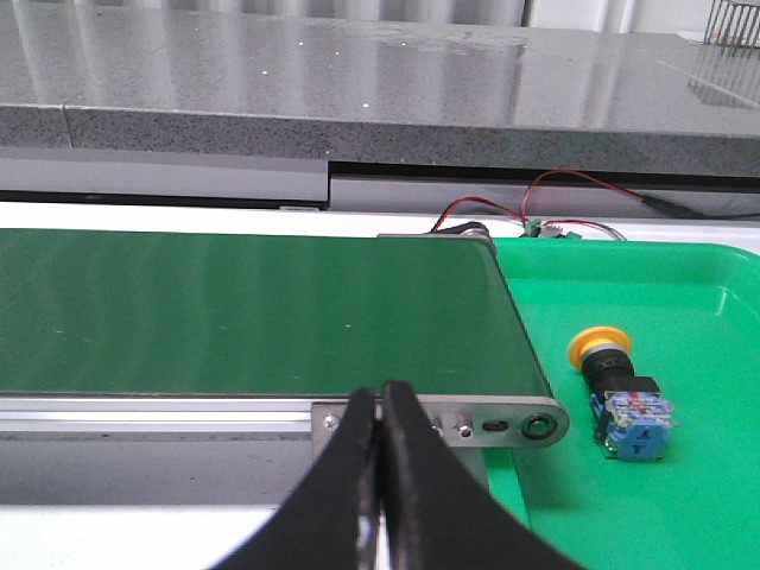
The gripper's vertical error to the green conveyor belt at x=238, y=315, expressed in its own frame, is 56 millimeters down.
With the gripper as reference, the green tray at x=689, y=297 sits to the right.
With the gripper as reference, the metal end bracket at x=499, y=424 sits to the right.
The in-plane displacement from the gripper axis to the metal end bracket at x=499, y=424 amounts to 51 millimeters right and 81 millimeters down.
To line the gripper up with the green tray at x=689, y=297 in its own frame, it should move 233 millimeters right and 102 millimeters down.
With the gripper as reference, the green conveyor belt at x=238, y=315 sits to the left.
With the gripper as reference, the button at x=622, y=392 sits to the right.
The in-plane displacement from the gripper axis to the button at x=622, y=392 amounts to 130 millimeters right and 100 millimeters down.
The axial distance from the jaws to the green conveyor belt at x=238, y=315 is 177 millimeters.
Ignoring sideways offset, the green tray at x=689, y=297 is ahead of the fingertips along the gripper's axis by 305 millimeters.
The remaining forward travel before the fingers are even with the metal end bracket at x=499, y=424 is 117 millimeters.
